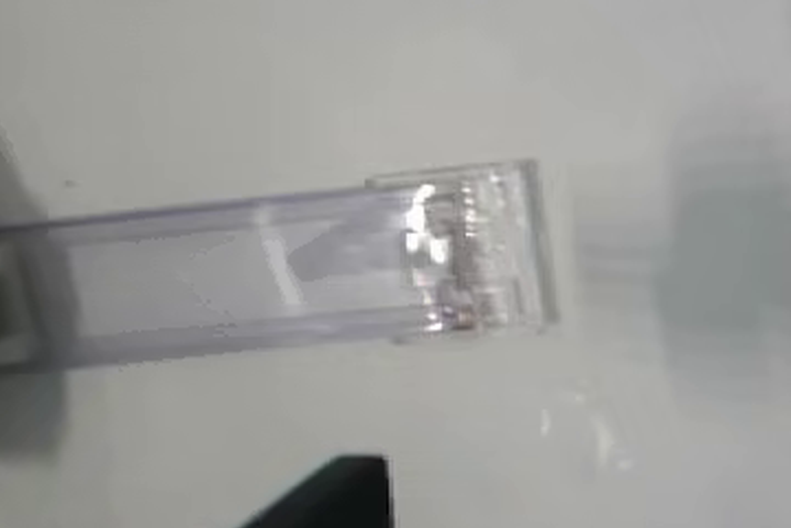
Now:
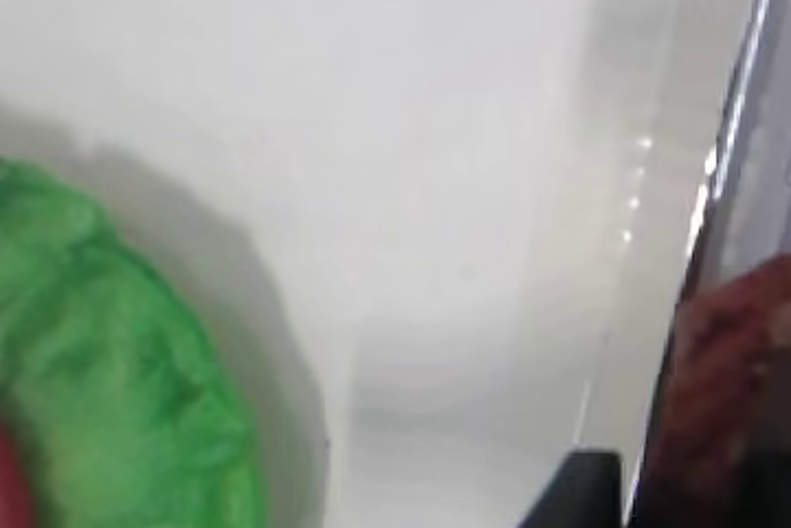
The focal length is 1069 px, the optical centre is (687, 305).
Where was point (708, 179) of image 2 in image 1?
out of view
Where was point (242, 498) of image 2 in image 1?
out of view
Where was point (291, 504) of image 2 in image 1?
out of view
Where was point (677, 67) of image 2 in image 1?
out of view
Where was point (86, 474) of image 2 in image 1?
out of view
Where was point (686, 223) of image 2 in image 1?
out of view
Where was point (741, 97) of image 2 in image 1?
out of view
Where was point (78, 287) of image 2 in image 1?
out of view
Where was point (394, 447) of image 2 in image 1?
out of view
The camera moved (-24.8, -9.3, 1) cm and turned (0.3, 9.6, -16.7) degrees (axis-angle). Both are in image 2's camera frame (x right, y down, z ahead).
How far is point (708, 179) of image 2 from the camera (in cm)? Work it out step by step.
Match in image 1: out of view, so can't triangulate
Depth by eye ~ 18.8 cm
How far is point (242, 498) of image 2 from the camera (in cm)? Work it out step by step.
Match in image 1: out of view, so can't triangulate
Depth by eye ~ 16.8 cm
